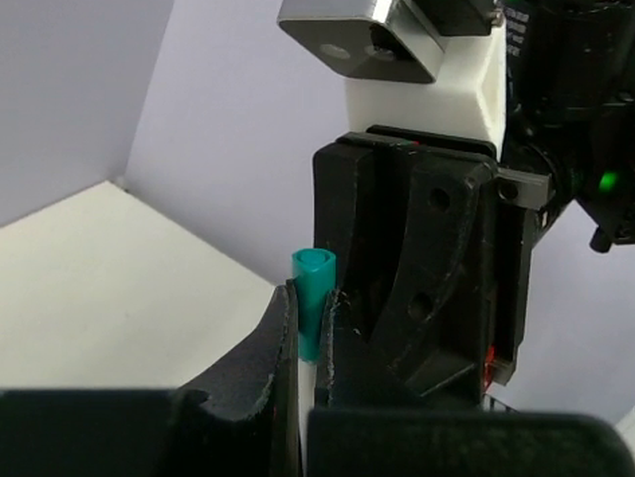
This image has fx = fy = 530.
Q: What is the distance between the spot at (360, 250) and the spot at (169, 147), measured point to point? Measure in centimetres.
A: 74.2 cm.
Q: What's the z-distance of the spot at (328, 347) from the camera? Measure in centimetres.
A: 10.0 cm.
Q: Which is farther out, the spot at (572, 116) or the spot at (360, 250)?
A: The spot at (572, 116).
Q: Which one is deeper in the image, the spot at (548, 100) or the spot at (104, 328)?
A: The spot at (104, 328).
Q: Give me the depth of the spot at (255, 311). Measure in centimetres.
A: 78.1 cm.
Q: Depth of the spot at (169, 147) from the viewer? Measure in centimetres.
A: 86.2 cm.
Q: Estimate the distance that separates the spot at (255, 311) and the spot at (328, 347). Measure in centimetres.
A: 69.3 cm.
